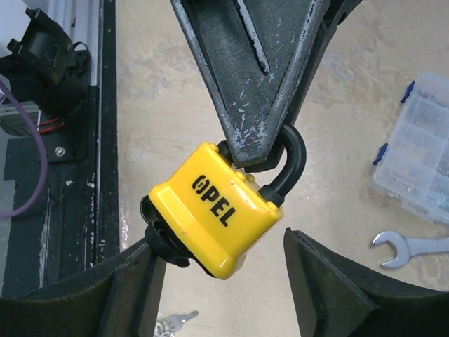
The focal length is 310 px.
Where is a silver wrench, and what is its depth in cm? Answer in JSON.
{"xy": [410, 247], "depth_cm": 40.1}
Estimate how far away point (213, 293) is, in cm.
38.6
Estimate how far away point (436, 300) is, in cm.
5.1
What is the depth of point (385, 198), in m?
0.431
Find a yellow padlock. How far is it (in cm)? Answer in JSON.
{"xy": [209, 210], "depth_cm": 11.8}
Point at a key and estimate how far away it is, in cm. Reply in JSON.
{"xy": [176, 319], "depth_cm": 37.5}
